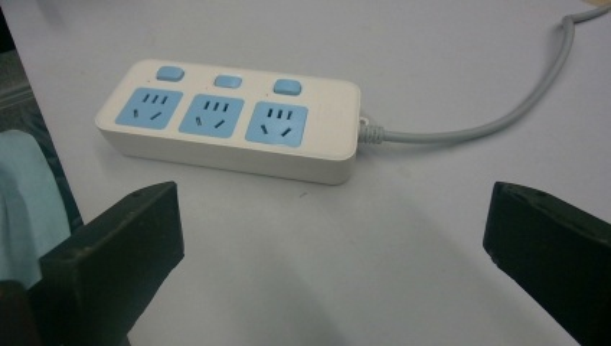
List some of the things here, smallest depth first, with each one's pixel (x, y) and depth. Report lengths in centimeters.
light blue cloth: [33, 219]; 18.9 cm
white power strip: [275, 124]; 19.4 cm

